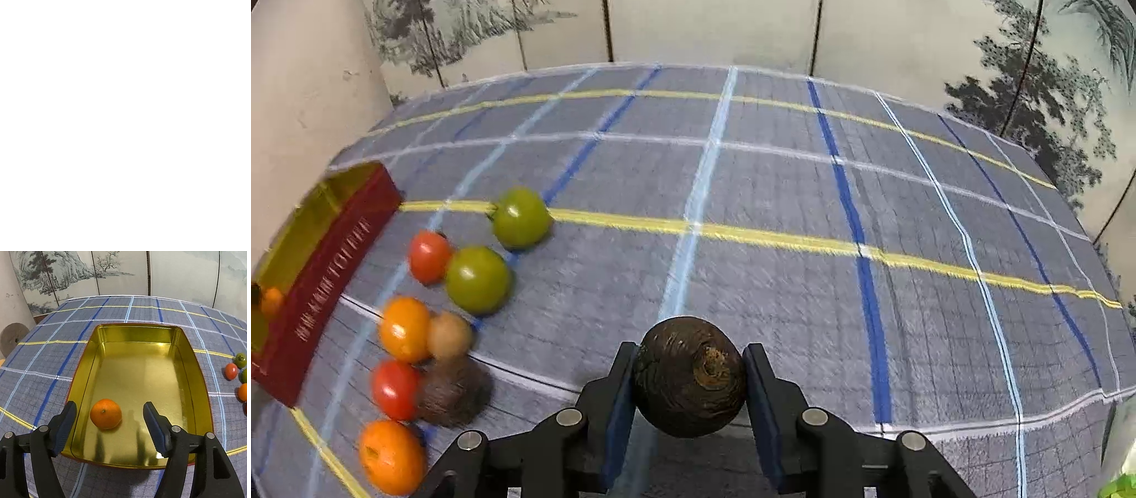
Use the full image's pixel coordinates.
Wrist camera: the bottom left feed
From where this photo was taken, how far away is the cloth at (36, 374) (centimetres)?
About 24.9 centimetres
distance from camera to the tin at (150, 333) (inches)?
About 9.7 inches
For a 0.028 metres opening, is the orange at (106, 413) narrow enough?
No
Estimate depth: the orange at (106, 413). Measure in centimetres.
About 14.7 centimetres
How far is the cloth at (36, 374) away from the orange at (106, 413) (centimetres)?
About 19.3 centimetres
